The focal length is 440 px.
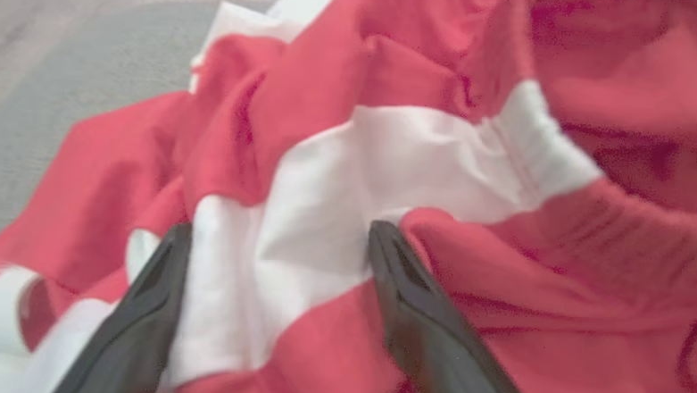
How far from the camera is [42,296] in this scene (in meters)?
0.117

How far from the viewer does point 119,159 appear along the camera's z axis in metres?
0.143

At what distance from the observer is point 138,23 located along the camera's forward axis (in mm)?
249

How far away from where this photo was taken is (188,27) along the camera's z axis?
0.805ft

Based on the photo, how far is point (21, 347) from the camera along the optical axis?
11.2cm

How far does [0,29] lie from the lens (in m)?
0.868

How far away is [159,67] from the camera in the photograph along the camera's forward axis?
22.9 centimetres

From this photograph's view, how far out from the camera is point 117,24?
249mm
